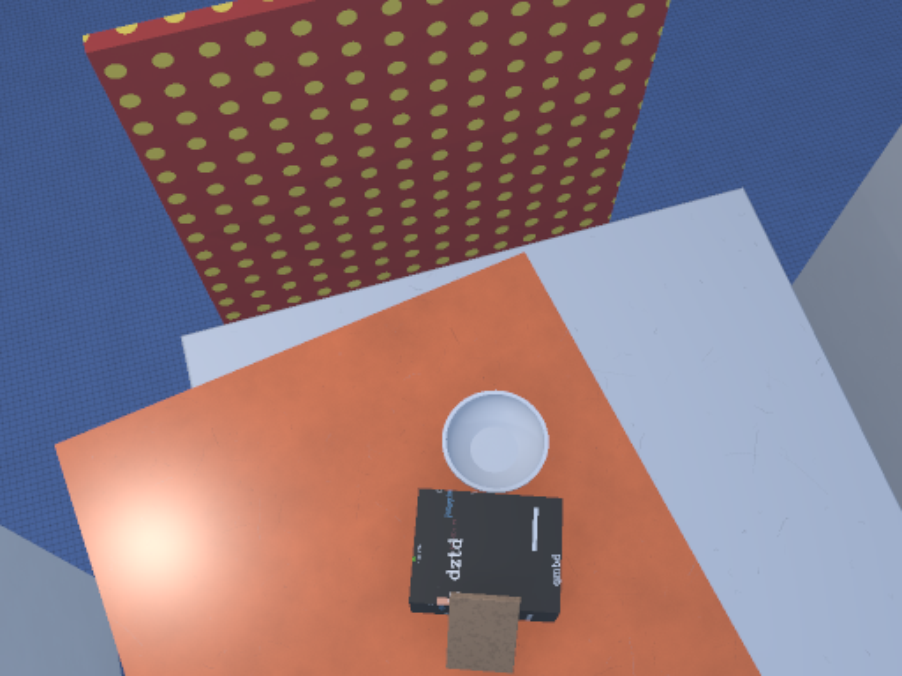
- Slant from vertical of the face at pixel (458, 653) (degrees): 37
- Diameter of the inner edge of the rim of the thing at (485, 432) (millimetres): 81
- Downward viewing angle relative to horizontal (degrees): 66
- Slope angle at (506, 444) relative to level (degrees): 1
